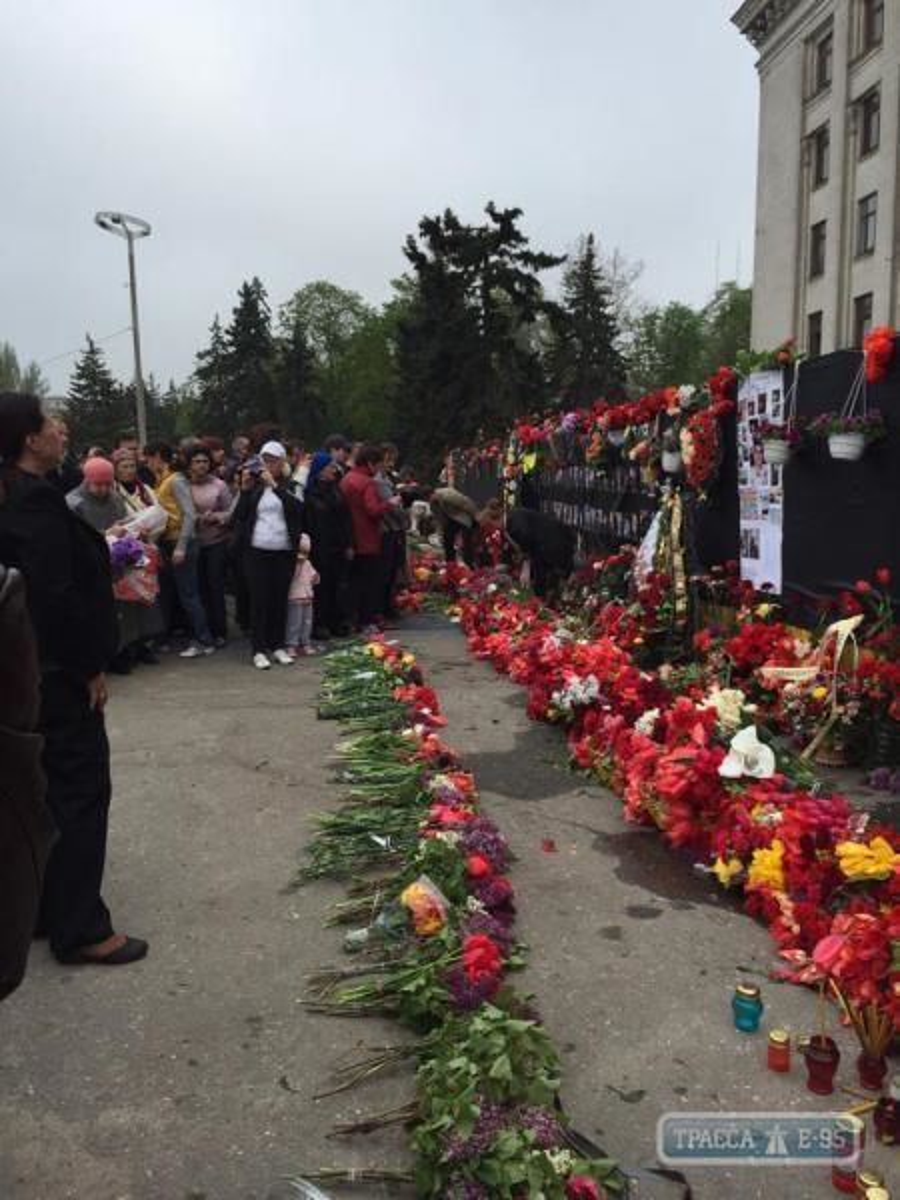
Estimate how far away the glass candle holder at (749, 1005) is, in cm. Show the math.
Endpoints: (747, 983), (747, 1034)
Actual size ≈ 16.7 cm
Size in pixels = 1034 − 983 = 51 px
Focal length ≈ 1000 px
Distance = focal length × actual size ÷ size in pixels = 1000 × 16.7 ÷ 51 = 327.5 cm
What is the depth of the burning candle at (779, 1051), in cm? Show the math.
Endpoints: (779, 1030), (778, 1073)
Actual size ≈ 13.5 cm
Size in pixels = √((779 − 778)² + (1073 − 1030)²) = 43 px
Distance = focal length × actual size ÷ size in pixels = 1000 × 13.5 ÷ 43 = 314.0 cm
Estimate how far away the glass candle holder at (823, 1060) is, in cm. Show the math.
Endpoints: (819, 1033), (826, 1096)
Actual size ≈ 18.7 cm
Size in pixels = √((826 − 819)² + (1096 − 1033)²) = 63 px
Distance = focal length × actual size ÷ size in pixels = 1000 × 18.7 ÷ 63 = 296.8 cm
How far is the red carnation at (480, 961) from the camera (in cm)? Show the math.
Endpoints: (478, 933), (478, 982)
Actual size ≈ 16.9 cm
Size in pixels = 982 − 933 = 49 px
Distance = focal length × actual size ÷ size in pixels = 1000 × 16.9 ÷ 49 = 344.9 cm
